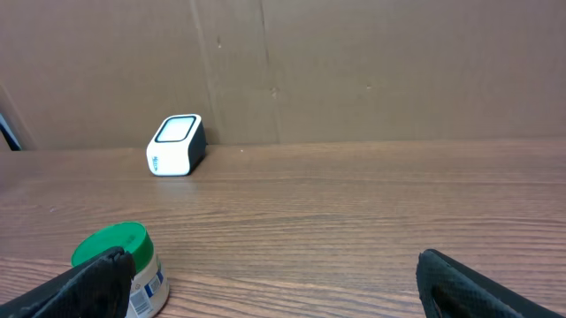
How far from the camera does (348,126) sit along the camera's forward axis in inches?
23.96

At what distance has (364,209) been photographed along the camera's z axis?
1.329 feet

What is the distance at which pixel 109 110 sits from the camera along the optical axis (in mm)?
729

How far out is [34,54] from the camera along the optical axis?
0.706 meters

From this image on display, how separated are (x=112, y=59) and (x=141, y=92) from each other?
94 mm

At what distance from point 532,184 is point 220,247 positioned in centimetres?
45.1

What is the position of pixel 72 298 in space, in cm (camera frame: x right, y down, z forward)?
(-5.0, 3.4, 6.8)

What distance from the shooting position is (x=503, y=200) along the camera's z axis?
0.388m

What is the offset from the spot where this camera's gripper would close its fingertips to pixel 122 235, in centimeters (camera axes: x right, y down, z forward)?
(-15.3, 4.1, 18.2)

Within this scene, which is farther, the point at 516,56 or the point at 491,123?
the point at 491,123

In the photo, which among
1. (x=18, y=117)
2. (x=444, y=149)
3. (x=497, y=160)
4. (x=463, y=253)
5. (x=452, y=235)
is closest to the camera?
(x=463, y=253)

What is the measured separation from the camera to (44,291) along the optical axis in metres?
0.064

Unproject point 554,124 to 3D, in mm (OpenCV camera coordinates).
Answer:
(505, -60, 523)

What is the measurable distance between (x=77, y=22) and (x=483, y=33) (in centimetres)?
82.3

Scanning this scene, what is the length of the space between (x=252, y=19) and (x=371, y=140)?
0.343 meters

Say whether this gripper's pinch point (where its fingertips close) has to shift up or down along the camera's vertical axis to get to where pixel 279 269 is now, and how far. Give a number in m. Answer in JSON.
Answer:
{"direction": "down", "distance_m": 0.093}

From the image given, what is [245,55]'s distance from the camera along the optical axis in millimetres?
587

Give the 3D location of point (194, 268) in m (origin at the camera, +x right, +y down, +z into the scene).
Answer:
(-0.103, 0.132, 0.342)

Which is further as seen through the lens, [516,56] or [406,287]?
[516,56]

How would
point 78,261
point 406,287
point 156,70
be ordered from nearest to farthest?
point 78,261, point 406,287, point 156,70

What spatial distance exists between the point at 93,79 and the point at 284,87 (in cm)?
48.0

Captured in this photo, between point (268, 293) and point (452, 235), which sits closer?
point (268, 293)

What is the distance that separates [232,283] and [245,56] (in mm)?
441

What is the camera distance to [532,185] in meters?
0.409

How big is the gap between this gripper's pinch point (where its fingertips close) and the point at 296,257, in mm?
259

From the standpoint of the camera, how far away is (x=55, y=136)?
32.02 inches

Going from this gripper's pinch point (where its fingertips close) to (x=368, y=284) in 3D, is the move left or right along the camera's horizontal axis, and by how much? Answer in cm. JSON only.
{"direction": "right", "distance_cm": 9.1}
